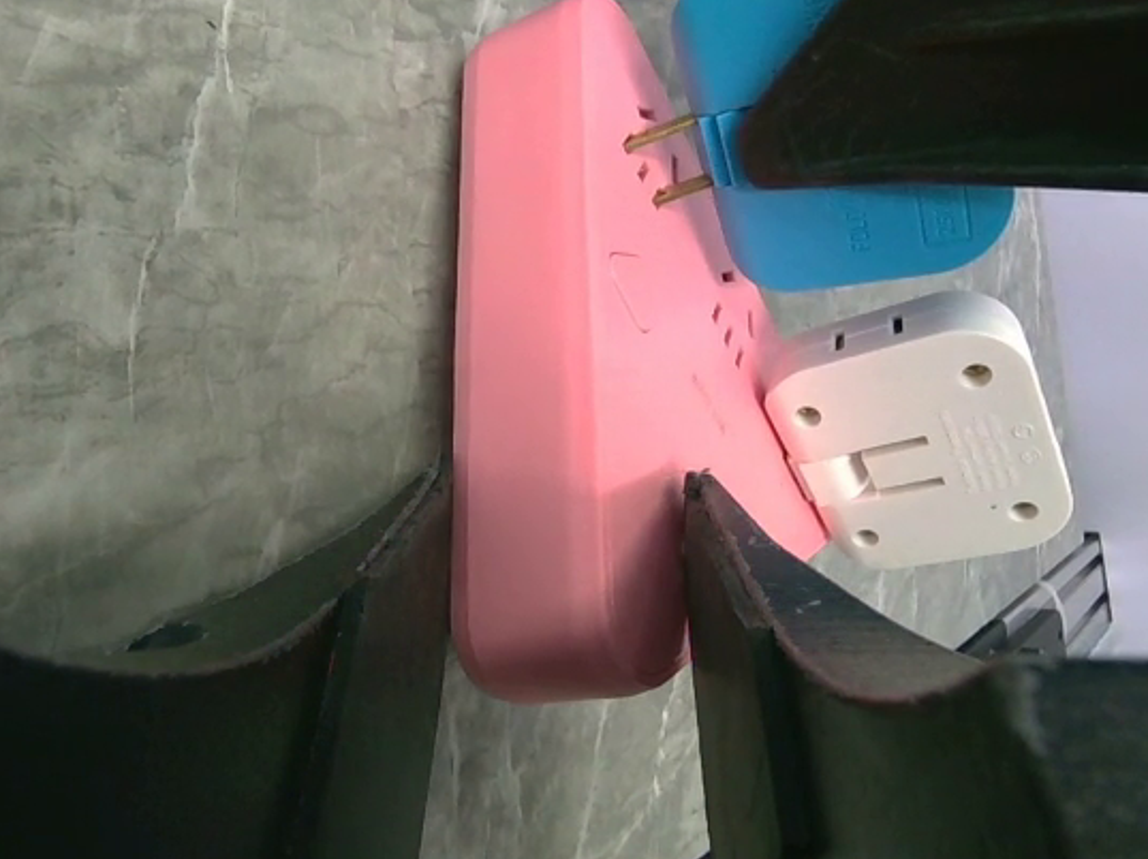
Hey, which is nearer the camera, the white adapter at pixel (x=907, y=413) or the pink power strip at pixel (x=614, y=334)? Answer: It looks like the pink power strip is nearer.
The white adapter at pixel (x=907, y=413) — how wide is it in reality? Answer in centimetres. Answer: The white adapter at pixel (x=907, y=413): about 5.9cm.
